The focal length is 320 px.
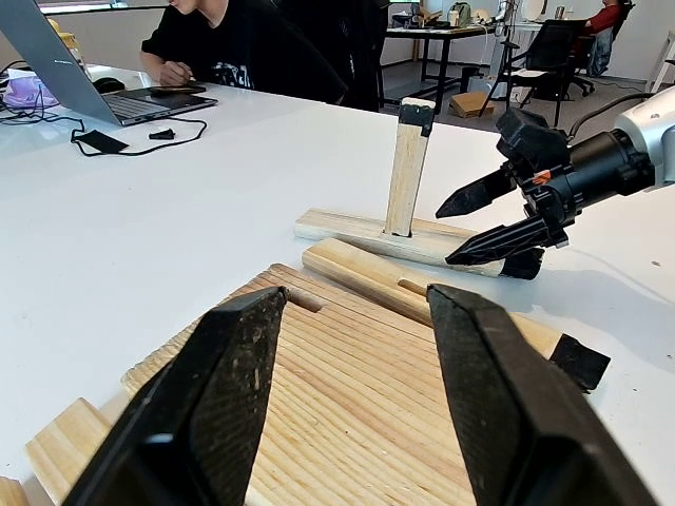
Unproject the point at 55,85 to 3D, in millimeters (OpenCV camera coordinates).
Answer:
(-629, -405, 680)

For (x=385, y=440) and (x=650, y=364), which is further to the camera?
(x=650, y=364)

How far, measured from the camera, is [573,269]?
311 millimetres

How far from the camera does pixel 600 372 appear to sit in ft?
0.66

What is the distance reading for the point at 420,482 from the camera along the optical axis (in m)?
0.15

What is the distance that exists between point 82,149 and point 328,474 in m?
0.69

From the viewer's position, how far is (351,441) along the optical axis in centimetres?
16.8

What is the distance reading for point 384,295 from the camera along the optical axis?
253 mm

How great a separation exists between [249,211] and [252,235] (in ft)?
0.17

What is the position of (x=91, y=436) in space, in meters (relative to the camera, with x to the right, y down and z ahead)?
(-0.139, 0.090, 0.174)

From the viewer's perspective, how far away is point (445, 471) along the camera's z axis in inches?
6.15

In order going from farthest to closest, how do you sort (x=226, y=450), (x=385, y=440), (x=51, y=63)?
1. (x=51, y=63)
2. (x=385, y=440)
3. (x=226, y=450)

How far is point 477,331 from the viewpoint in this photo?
0.07 m

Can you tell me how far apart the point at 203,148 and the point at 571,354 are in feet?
1.95

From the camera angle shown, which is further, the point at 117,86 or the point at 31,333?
the point at 117,86

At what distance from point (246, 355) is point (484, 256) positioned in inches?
9.62

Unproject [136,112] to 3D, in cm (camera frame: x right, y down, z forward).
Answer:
(-45.2, -34.7, 68.9)

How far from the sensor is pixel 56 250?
0.34 m

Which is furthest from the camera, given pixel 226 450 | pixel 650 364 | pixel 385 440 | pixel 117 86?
pixel 117 86

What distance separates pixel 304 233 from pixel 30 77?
3.011 ft

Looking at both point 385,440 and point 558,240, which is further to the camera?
point 558,240

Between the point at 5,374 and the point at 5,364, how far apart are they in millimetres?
12

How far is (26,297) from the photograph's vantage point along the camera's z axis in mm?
287
